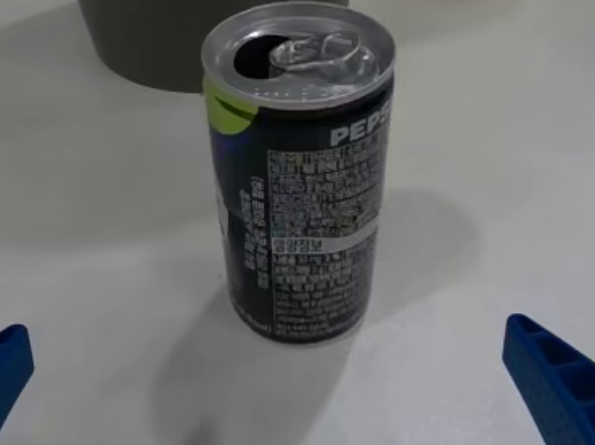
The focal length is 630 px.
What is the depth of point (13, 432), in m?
0.200
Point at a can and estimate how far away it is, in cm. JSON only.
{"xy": [299, 174], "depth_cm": 16.8}
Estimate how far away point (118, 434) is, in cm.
19.9
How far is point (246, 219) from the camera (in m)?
0.185
